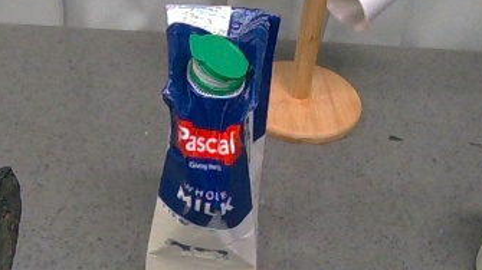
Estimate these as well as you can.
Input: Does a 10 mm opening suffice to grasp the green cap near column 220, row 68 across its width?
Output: no
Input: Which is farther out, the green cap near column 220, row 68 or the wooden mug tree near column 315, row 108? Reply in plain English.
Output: Depth comparison of the green cap near column 220, row 68 and the wooden mug tree near column 315, row 108: the farther is the wooden mug tree.
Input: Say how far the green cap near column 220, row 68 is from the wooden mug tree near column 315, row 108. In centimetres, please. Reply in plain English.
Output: In the real scene, the green cap near column 220, row 68 and the wooden mug tree near column 315, row 108 are separated by 30.7 cm, point to point.
